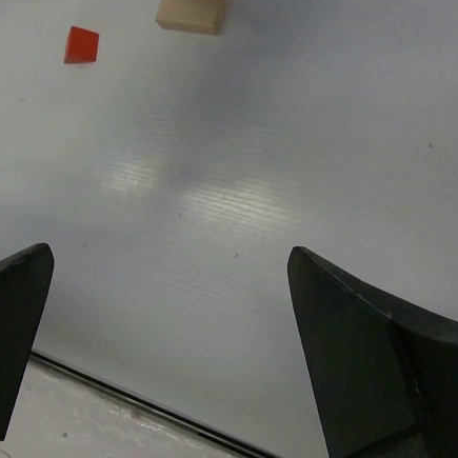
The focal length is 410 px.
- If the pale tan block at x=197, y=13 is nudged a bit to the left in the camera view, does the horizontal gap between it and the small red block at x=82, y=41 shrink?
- Yes.
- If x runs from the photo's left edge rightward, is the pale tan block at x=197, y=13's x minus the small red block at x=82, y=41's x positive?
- Yes.
